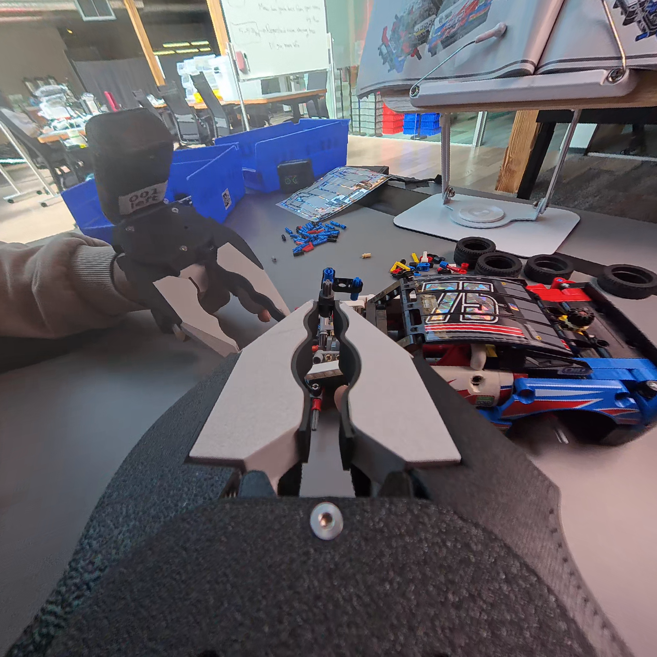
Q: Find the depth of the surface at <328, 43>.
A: 8.3 feet.
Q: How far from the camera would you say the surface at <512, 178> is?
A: 7.1 feet.
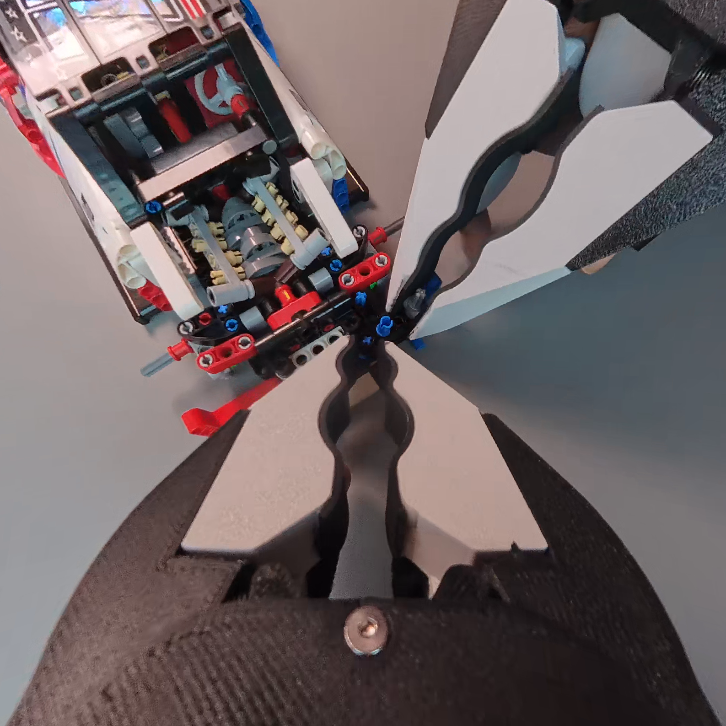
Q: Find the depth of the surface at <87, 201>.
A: 0.5 feet.
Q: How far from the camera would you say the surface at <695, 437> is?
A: 0.5 feet.
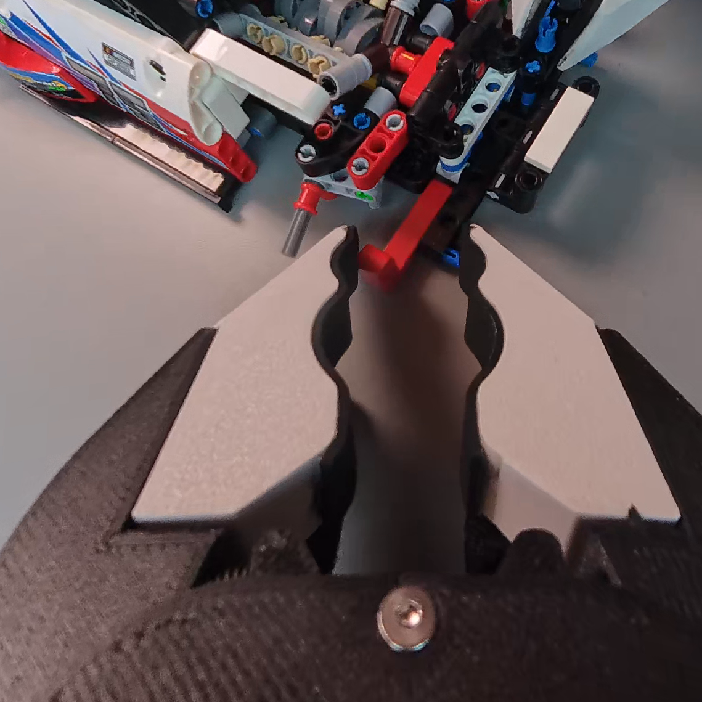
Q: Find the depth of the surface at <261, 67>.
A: 0.4 feet.
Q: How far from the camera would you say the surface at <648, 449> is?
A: 0.2 feet.
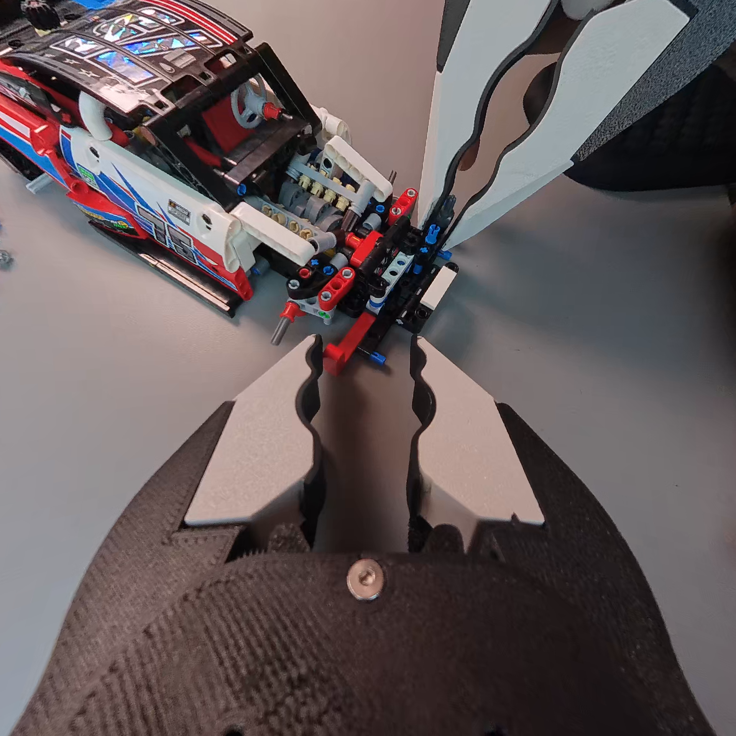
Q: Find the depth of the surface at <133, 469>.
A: 0.4 feet.
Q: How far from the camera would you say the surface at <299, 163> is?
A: 0.5 feet.
